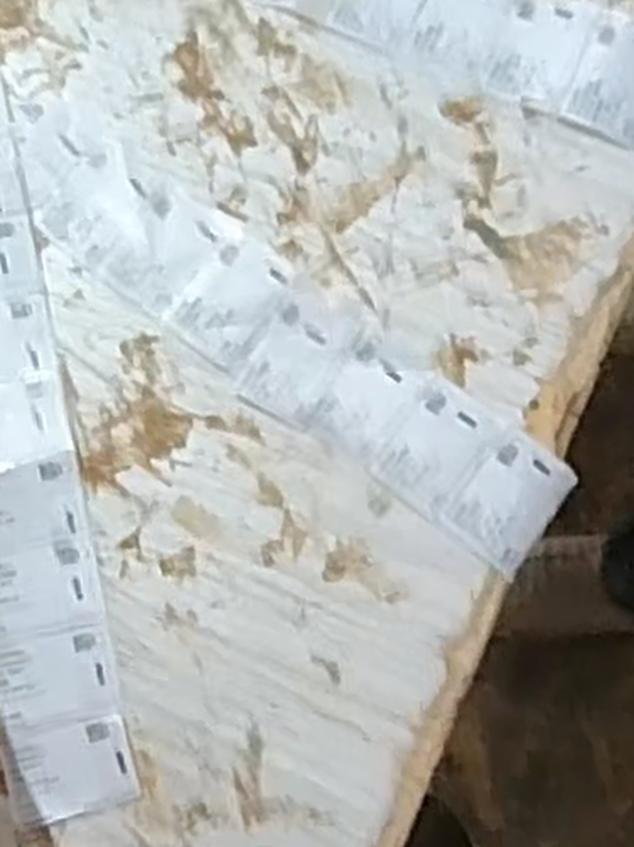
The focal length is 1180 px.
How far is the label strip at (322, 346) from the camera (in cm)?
57.9
